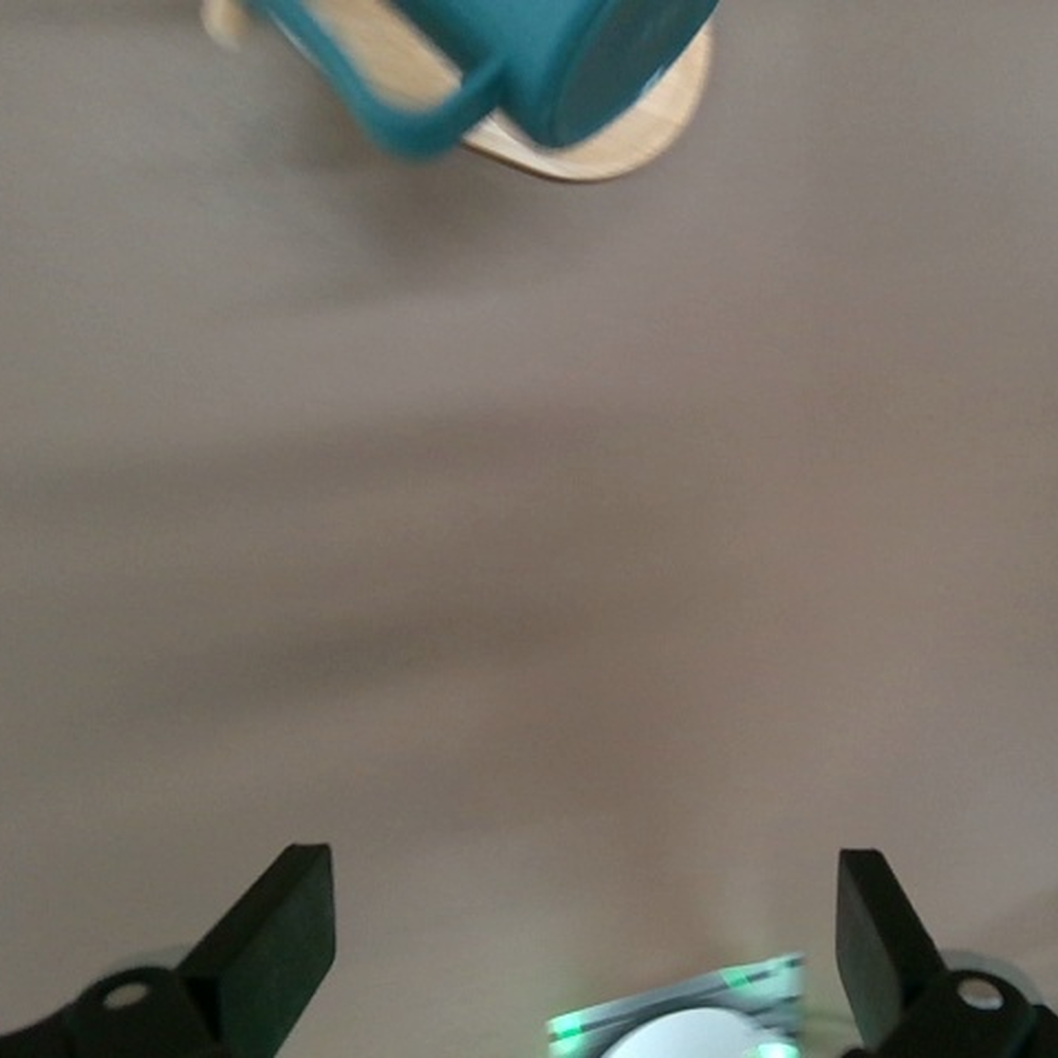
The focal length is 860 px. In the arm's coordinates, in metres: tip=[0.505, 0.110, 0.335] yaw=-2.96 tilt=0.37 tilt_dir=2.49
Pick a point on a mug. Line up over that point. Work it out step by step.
Mug: pixel (560, 65)
Going straight down, the gripper lands at: (469, 445)
Offset right in the image ≈ 0.028 m
Offset up in the image ≈ 0.160 m
Image right, in the arm's axes = (cos(yaw), sin(yaw)) = (cos(-2.96), sin(-2.96)) = (-0.984, -0.181)
Image up, in the arm's axes = (-sin(yaw), cos(yaw)) = (0.181, -0.984)
Move = offset right × image right + offset up × image up = 0.028 × (-0.984, -0.181) + 0.160 × (0.181, -0.984) = (0.001, -0.163) m
New position = tip + move = (0.505, 0.110) + (0.001, -0.163) = (0.506, -0.053) m
Length of the move = √(0.001² + (-0.163)²) = 0.163 m
Lined up already (within 0.02 m)? 0.163 ≥ 0.02, so no
